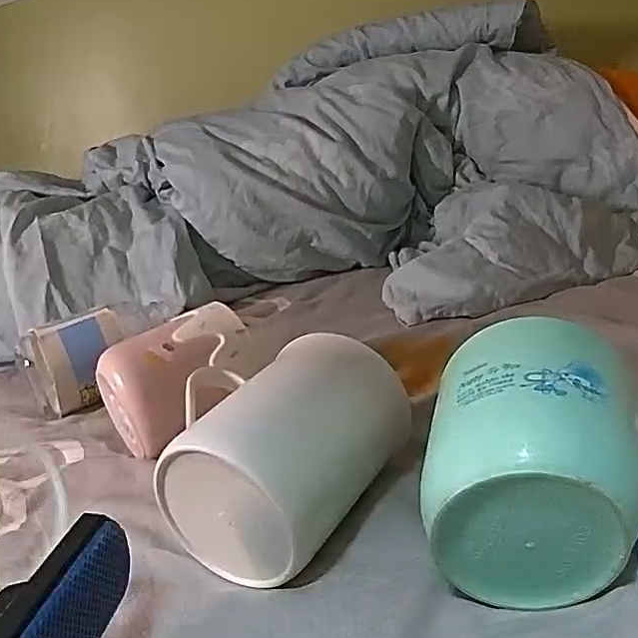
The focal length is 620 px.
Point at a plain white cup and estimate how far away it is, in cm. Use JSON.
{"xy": [268, 470], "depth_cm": 22.8}
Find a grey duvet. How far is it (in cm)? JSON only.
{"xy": [434, 146], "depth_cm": 77.7}
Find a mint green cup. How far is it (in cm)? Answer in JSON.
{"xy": [539, 502], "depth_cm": 19.2}
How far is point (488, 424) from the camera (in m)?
0.206
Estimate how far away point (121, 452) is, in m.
0.386
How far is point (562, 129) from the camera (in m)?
0.749
